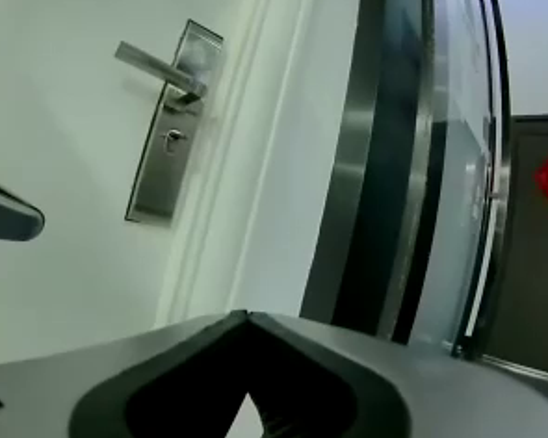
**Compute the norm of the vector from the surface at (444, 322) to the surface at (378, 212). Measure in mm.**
~552 mm

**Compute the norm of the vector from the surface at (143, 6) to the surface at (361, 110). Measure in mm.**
~468 mm

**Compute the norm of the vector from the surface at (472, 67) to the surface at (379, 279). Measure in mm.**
~845 mm

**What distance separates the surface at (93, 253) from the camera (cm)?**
~34.6 cm

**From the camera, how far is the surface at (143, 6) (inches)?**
~12.7 in

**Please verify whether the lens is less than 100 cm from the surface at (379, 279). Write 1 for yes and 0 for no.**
1

